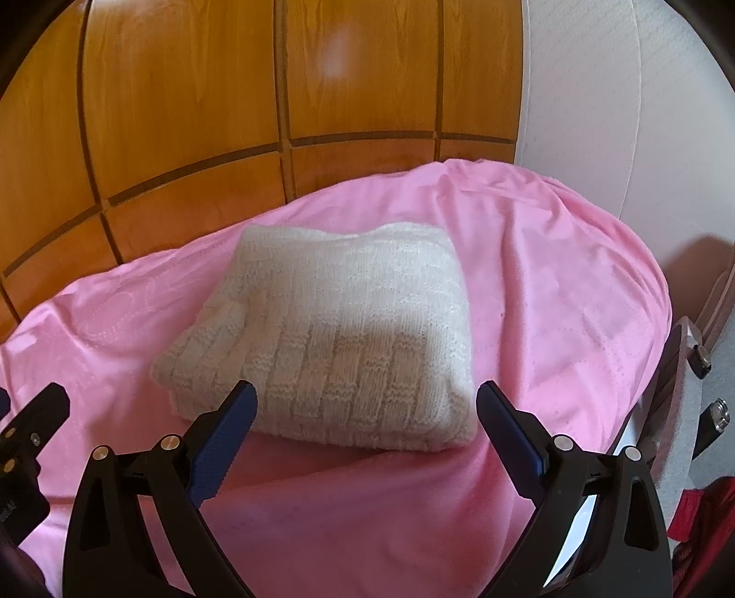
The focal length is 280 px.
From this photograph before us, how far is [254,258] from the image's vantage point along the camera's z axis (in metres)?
0.267

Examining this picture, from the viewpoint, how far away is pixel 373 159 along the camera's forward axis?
579 millimetres

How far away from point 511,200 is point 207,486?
63.8 cm

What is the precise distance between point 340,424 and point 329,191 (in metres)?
0.465

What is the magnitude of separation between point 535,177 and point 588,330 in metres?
0.513

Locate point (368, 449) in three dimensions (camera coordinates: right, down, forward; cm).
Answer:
(0.2, 10.0, 18.1)

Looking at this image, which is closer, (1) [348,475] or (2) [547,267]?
(1) [348,475]

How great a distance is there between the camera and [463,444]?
0.501ft

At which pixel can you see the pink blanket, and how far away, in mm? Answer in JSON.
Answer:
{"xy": [551, 285], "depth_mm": 324}

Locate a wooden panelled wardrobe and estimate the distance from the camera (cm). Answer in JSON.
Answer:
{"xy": [230, 115], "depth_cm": 38.1}

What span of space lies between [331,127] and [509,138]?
60.8 cm

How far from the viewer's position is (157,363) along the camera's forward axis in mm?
167

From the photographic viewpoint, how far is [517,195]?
1.783 feet

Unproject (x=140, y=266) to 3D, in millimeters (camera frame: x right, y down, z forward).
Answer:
(-425, -76, 404)

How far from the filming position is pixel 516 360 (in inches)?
9.24

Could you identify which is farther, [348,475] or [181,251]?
[181,251]

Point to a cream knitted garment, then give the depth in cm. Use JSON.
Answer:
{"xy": [340, 341], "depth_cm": 18.9}

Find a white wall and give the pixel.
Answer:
(597, 92)

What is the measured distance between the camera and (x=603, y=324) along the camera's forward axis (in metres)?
0.259

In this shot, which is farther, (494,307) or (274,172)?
(274,172)

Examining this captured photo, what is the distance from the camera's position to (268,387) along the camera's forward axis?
0.161 meters
